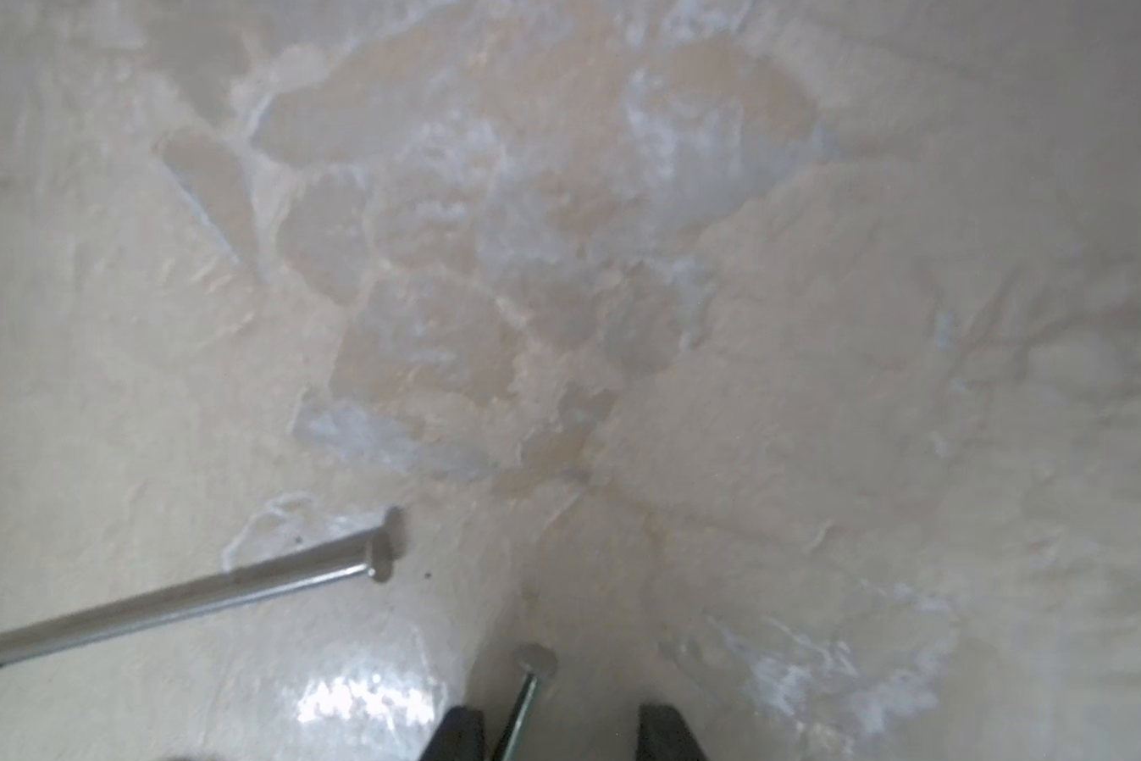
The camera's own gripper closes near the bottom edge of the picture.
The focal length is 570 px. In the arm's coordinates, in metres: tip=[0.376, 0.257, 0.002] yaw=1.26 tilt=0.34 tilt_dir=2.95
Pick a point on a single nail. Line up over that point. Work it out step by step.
Single nail: pixel (523, 702)
Spot straight below the gripper: (562, 731)
Error right in the picture ≈ -0.007 m
Error up in the picture ≈ 0.004 m
Picture right, in the arm's axes = (cos(yaw), sin(yaw)) = (cos(1.26), sin(1.26)) = (0.306, 0.952)
Picture up, in the arm's axes = (-sin(yaw), cos(yaw)) = (-0.952, 0.306)
Move = error right · picture right + error up · picture up = -0.007 · (0.306, 0.952) + 0.004 · (-0.952, 0.306) = (-0.006, -0.005) m
Goal = tip + move = (0.376, 0.257) + (-0.006, -0.005) = (0.370, 0.252) m
Length of the move = √((-0.006)² + (-0.005)²) = 0.008 m
Already lined up (within 0.02 m)? 0.008 < 0.02, so yes
